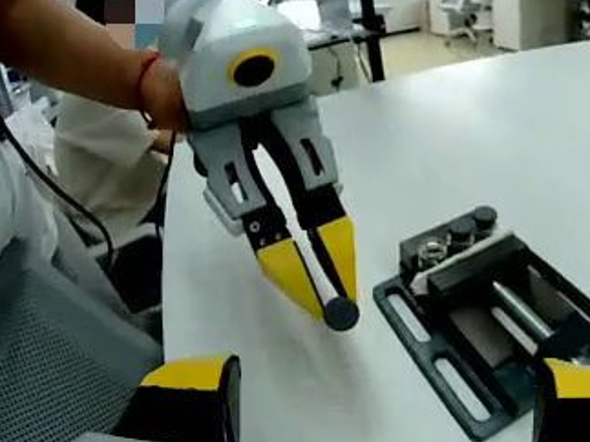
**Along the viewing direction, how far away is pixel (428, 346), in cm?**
Pixel (428, 346) sits about 25.2 cm away.

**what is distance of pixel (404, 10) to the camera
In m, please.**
Roughly 4.275 m.

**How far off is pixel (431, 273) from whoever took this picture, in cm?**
About 25.8 cm.

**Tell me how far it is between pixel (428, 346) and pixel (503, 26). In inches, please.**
That's roughly 160.9 in.

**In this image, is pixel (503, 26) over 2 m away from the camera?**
yes

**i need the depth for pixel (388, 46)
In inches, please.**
Roughly 161.6 in from the viewpoint.

